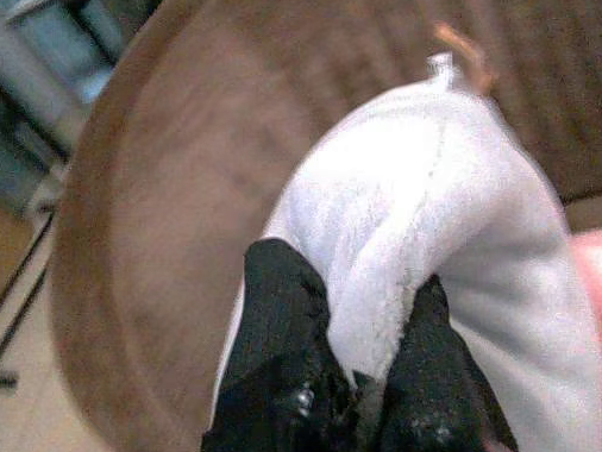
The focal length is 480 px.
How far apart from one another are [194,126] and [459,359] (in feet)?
1.250

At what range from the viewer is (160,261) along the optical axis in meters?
0.384

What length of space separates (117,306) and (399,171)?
1.080 feet

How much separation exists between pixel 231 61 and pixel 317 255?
1.233ft

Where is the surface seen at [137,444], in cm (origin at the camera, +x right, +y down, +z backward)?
(-11.9, 15.9, -35.0)

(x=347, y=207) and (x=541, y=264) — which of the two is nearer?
(x=347, y=207)

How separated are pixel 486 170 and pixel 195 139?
1.166 feet

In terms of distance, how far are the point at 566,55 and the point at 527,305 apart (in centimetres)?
36.8

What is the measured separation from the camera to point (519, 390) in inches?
4.11

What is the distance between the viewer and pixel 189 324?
0.387m

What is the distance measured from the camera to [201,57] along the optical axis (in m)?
0.417

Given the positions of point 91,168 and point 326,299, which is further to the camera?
point 91,168

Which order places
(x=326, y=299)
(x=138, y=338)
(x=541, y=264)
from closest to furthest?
1. (x=326, y=299)
2. (x=541, y=264)
3. (x=138, y=338)

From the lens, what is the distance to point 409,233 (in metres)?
0.067

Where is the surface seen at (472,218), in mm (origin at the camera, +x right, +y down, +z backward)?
(27, -1, -76)

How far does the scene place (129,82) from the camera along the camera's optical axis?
0.416 meters

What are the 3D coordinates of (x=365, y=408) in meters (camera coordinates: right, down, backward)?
(0.008, 0.023, -0.060)

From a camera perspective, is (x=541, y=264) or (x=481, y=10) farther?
(x=481, y=10)

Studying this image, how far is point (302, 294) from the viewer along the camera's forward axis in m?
0.069

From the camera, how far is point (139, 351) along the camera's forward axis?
35.9 cm

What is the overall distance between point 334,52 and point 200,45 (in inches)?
4.63

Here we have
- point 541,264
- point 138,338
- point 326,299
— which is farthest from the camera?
point 138,338

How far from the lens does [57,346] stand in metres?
0.347
